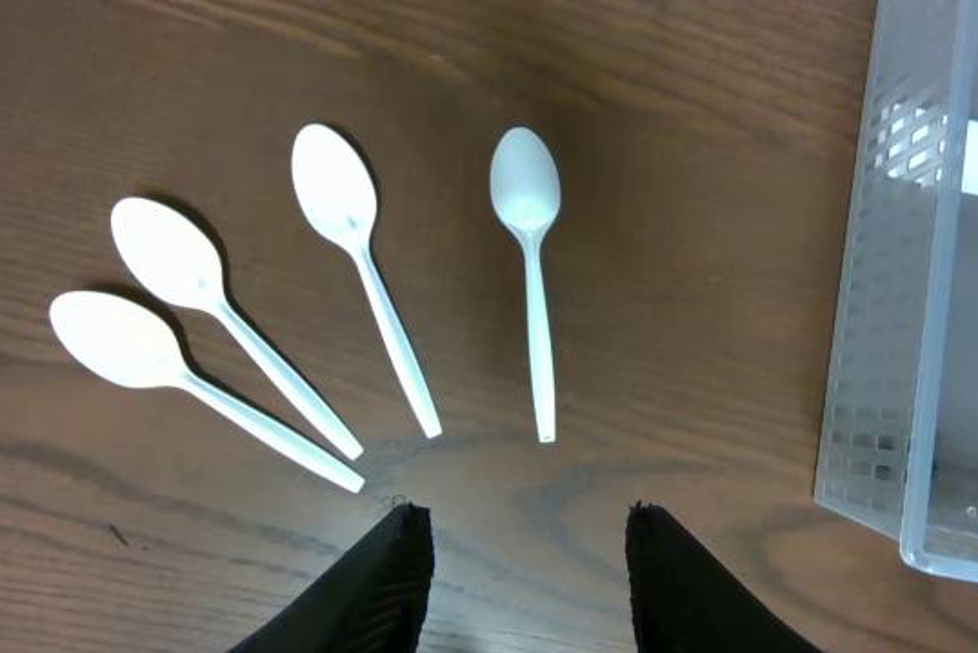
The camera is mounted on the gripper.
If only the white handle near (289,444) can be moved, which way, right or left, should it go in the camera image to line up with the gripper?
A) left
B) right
B) right

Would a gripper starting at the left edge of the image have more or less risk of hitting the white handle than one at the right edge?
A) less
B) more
B) more

